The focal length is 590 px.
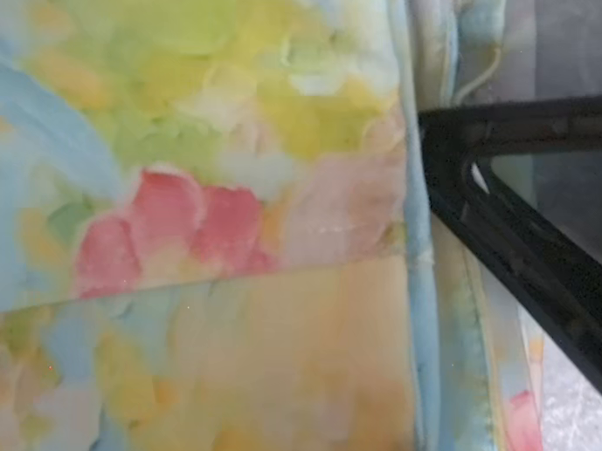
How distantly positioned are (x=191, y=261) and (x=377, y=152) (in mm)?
43

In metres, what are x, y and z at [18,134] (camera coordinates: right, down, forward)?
(-0.051, -0.017, 0.122)

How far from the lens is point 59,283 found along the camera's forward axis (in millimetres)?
133

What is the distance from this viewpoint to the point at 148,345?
13.0cm

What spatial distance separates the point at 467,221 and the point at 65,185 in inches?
3.07

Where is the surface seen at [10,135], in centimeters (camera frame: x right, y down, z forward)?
(-5.3, -1.7, 12.3)

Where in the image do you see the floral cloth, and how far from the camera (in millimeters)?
(48,57), 115 millimeters

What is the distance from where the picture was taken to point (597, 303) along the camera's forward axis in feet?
0.337

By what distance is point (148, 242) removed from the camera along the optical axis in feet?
0.408

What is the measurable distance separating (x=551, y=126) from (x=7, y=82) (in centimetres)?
10.1

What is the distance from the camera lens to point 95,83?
115 mm

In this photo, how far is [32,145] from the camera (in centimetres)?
12.2

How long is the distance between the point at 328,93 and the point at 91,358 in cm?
7.4

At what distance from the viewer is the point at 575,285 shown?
0.103 m

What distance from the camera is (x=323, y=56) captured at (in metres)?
0.102
